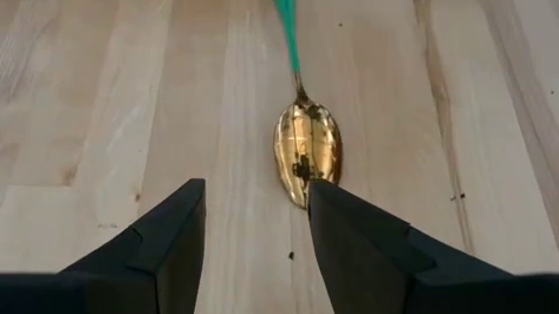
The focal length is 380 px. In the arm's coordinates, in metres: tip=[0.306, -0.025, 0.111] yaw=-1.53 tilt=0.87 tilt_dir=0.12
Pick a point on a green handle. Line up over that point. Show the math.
Green handle: pixel (285, 6)
Where the gripper would land: (264, 271)
Gap right in the image ≈ 0.026 m
Gap up in the image ≈ 0.194 m
Image right, in the arm's axes = (cos(yaw), sin(yaw)) = (cos(-1.53), sin(-1.53)) = (0.041, -0.999)
Image up, in the arm's axes = (-sin(yaw), cos(yaw)) = (0.999, 0.041)
Move = gap right × image right + gap up × image up = 0.026 × (0.041, -0.999) + 0.194 × (0.999, 0.041) = (0.195, -0.018) m
New position = tip + move = (0.306, -0.025) + (0.195, -0.018) = (0.501, -0.043) m
Distance to move = √(0.195² + (-0.018)²) = 0.196 m
Lined up already (within 0.02 m)? 0.196 ≥ 0.02, so no
